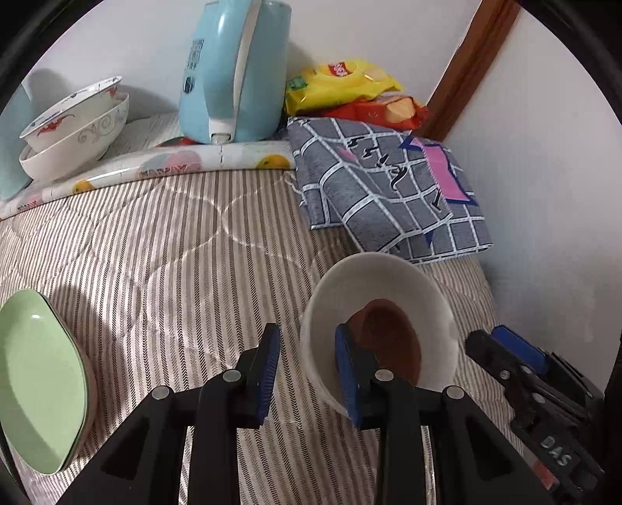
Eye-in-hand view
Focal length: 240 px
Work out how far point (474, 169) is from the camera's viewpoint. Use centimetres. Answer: 37.6 centimetres
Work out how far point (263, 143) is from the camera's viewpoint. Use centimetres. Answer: 24.5 centimetres
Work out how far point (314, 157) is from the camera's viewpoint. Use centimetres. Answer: 21.1 centimetres
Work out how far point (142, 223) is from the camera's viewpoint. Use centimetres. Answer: 19.5 centimetres
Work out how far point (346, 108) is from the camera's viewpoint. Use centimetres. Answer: 28.6 centimetres
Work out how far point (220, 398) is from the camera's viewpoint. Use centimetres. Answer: 6.4 centimetres
